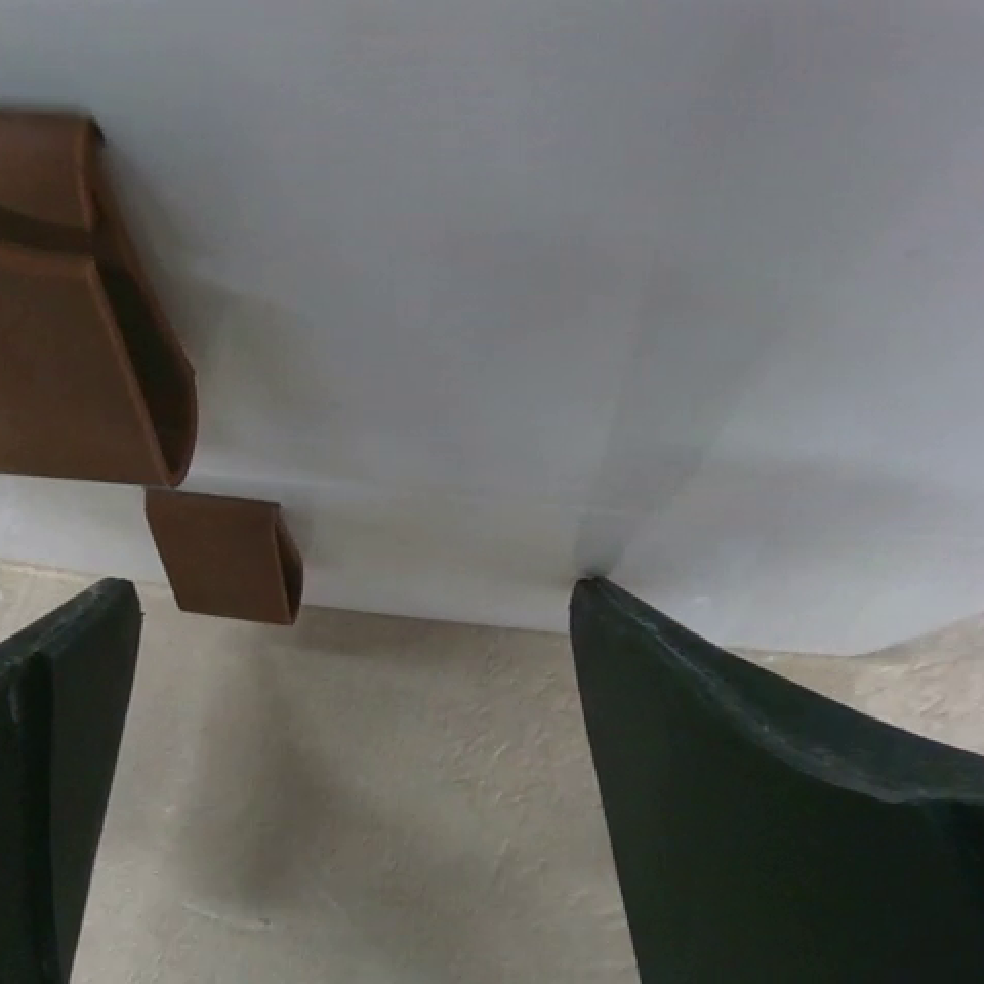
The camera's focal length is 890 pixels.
Under 65 millimeters from my fingertips to the brown clasp seen at (21, 308)?
No
